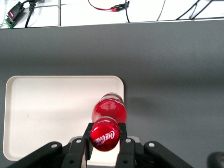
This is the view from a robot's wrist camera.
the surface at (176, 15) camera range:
41.1 cm.
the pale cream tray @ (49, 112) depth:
42.4 cm.
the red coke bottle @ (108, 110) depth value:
16.3 cm.
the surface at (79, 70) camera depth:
42.2 cm.
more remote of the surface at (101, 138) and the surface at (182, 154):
The surface at (182, 154).
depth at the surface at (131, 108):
40.7 cm.
